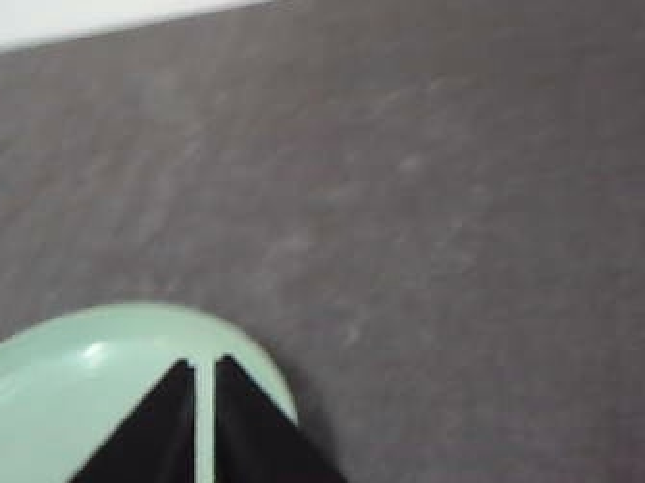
[INFO] Cam view up-or-down from the gripper axis for the plate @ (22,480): down
[INFO] side shift to align with the plate: 0.082 m left
[INFO] the plate depth along approach from the jaw tips: 0.218 m
